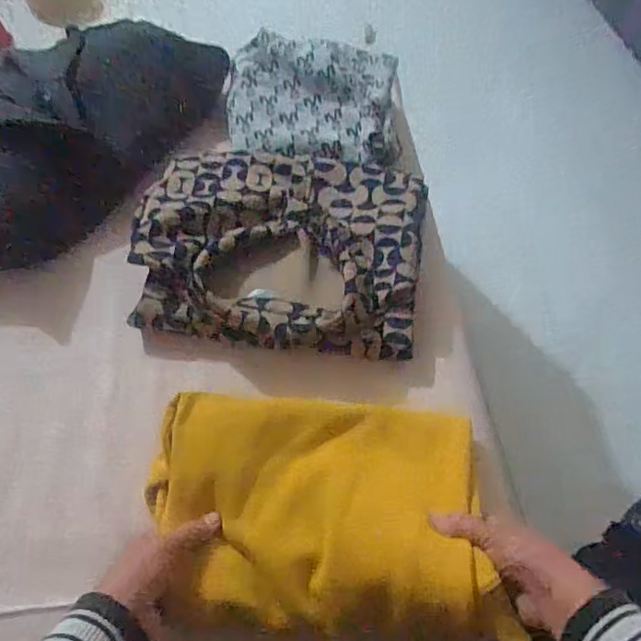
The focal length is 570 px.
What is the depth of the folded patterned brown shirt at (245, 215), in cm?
69.8
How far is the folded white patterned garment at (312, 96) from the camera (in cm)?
80.4
